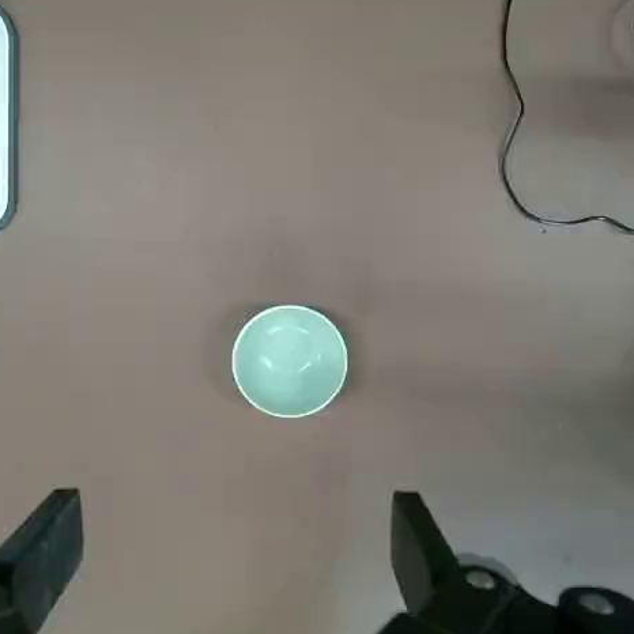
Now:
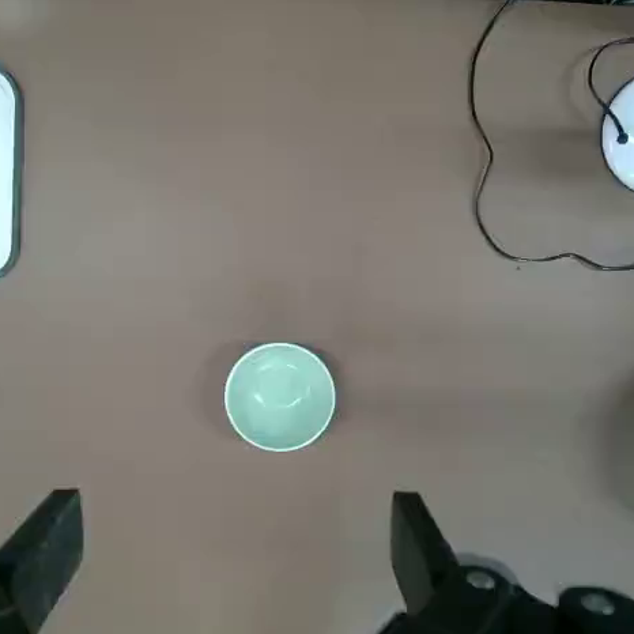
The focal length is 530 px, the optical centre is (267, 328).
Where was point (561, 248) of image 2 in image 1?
[592, 210]
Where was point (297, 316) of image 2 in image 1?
[309, 277]
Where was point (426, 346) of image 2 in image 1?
[443, 311]
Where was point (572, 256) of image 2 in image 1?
[602, 219]
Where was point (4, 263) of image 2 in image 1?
[1, 215]
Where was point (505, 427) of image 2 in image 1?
[522, 397]
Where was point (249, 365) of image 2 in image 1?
[258, 328]
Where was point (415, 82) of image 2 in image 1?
[443, 24]
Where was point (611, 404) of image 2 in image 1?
out of view
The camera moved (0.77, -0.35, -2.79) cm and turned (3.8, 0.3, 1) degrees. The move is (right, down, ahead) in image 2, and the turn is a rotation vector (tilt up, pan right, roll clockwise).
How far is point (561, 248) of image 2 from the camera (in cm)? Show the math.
In image 1: (592, 210)
Lens distortion: small
Corrected for the turn = (592, 210) rotated by (-3.8, -0.3, -1) degrees = (582, 241)
Disparity in x = 582 − 561 = 21 px
Pixels from centre = 582 − 267 = 315 px
Depth = (focal length × move right − pixels from centre × move ahead) / disparity = (530 × 0.77 − 315 × (-2.79)) / 21 = (408.1 − (-878.85)) / 21 = 1286.95 / 21 = 61.3 cm
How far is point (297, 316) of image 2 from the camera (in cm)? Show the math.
In image 1: (309, 277)
Lens distortion: small
Corrected for the turn = (309, 277) rotated by (-3.8, -0.3, -1) degrees = (305, 312)
Disparity in x = 305 − 297 = 8 px, too small to triangulate
Depth ≈ 62.3 cm
